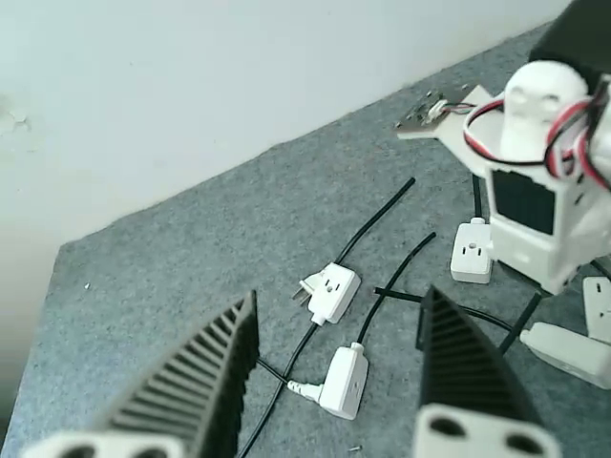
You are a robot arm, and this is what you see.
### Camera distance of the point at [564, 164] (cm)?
15 cm.

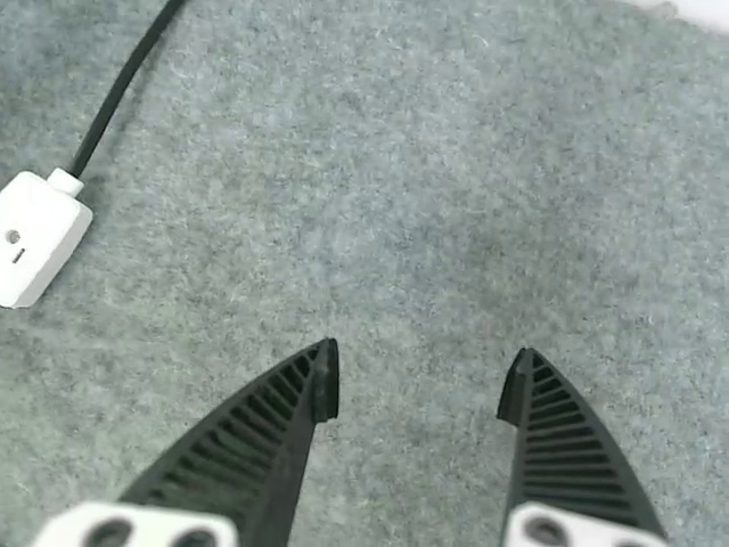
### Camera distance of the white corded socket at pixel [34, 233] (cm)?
20 cm.

